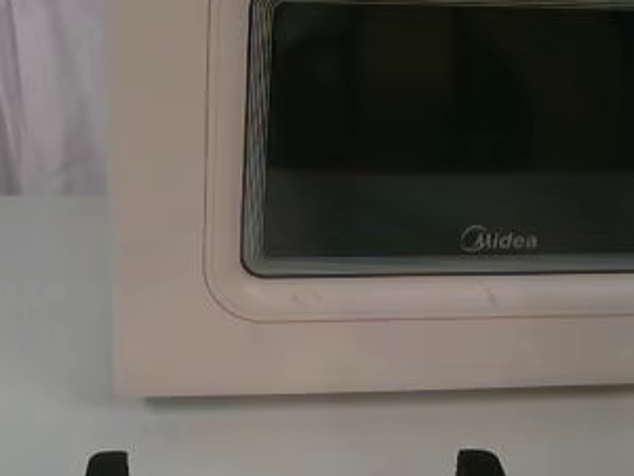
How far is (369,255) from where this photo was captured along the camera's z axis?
36.9 cm

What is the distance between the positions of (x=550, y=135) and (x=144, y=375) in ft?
0.668

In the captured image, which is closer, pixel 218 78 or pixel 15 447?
pixel 218 78

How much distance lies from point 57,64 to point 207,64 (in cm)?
37.9

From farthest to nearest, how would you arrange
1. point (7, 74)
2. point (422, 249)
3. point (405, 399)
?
point (7, 74) → point (405, 399) → point (422, 249)

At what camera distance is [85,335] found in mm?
450

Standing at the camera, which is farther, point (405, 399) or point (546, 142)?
point (405, 399)

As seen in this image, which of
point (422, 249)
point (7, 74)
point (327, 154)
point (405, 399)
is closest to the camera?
point (327, 154)

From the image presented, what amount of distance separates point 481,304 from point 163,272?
143 millimetres

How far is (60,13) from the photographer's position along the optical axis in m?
0.626

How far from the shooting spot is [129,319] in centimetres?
35.3

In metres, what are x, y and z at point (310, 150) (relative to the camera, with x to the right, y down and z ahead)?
(-0.003, -0.036, 0.341)

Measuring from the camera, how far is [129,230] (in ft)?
1.093

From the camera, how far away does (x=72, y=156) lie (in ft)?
2.224

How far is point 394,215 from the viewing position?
1.189 ft

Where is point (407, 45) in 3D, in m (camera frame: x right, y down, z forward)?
(0.035, -0.076, 0.327)

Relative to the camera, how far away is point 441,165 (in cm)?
35.6

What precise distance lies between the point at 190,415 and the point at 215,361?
0.126 feet

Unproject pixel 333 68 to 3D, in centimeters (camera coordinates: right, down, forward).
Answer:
(0.6, -6.7, 32.6)

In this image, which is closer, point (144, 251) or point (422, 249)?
point (144, 251)

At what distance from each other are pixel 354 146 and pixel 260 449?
0.465 feet

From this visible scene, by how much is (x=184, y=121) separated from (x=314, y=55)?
5.6 centimetres

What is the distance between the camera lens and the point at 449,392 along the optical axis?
42.1 centimetres
